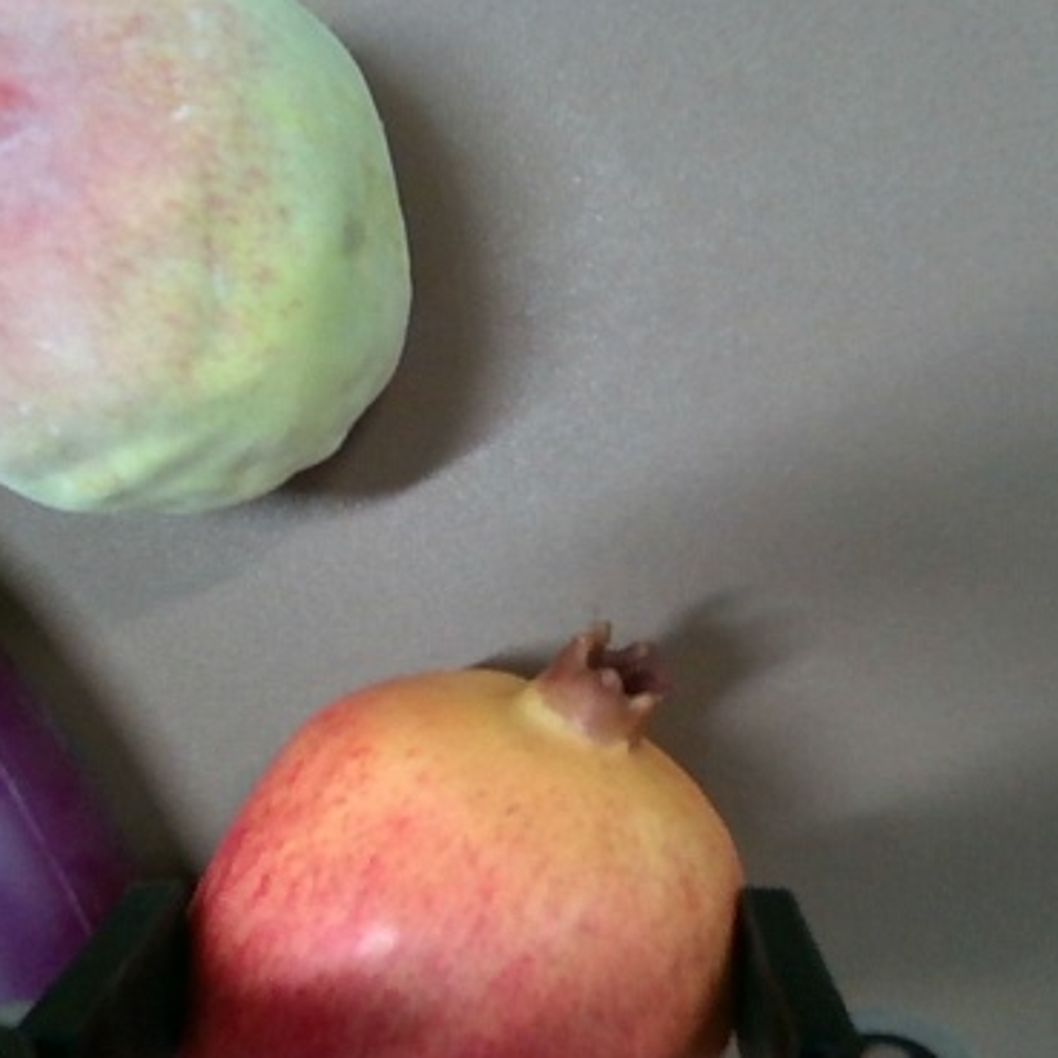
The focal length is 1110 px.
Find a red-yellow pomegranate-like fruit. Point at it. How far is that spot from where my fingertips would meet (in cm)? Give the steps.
Where the fingertips would meet: at (470, 927), depth ≈ 16.4 cm
Red-yellow pomegranate-like fruit: at (463, 913), depth ≈ 12.8 cm
Ahead = object depth − fingertip depth = 12.8 − 16.4 = -3.6 cm
Right of the fingertips ≈ 0.1 cm
Down from the fingertips ≈ -1.5 cm
Distance = √(ahead² + right² + down²) = √((-3.6)² + 0.1² + (-1.5)²) = 3.9 cm
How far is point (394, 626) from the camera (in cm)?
19.6
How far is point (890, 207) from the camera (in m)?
0.172
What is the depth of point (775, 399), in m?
0.178
